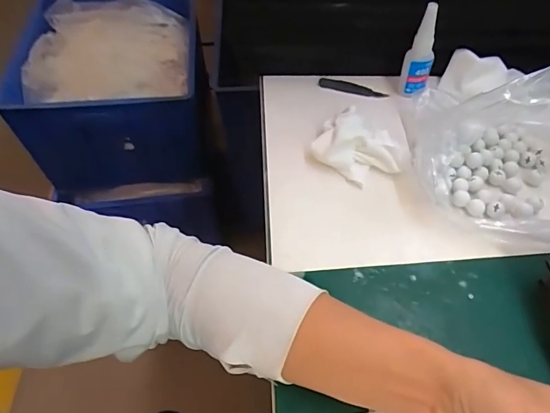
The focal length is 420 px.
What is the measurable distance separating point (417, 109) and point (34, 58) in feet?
3.249

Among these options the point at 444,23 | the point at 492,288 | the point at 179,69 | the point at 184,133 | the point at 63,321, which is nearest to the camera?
the point at 63,321

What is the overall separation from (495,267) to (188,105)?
0.743 metres

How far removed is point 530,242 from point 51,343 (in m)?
0.378

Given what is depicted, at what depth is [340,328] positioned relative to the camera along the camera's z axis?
0.890ft

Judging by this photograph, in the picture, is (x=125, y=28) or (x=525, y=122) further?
(x=125, y=28)

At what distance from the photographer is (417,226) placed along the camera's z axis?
1.365 ft

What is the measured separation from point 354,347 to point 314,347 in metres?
0.027

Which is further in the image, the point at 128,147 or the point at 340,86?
the point at 128,147

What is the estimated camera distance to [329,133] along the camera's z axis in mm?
428

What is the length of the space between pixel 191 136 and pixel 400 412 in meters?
0.856

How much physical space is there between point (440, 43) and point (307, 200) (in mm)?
255

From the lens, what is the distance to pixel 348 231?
449mm

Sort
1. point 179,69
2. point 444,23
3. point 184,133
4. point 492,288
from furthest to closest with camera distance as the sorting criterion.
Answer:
point 179,69
point 184,133
point 444,23
point 492,288

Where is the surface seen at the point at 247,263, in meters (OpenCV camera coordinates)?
(-0.019, 0.042, 0.313)

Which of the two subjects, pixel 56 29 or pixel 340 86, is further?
pixel 56 29

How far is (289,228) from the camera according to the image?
0.472 metres

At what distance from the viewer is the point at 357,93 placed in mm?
506

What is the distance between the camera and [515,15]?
0.481 m

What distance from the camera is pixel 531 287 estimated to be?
340 mm

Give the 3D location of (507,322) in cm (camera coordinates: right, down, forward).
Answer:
(19.4, 9.6, 32.4)

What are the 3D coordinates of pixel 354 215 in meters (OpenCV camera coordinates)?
(0.087, 0.011, 0.443)

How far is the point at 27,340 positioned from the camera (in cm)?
25.7
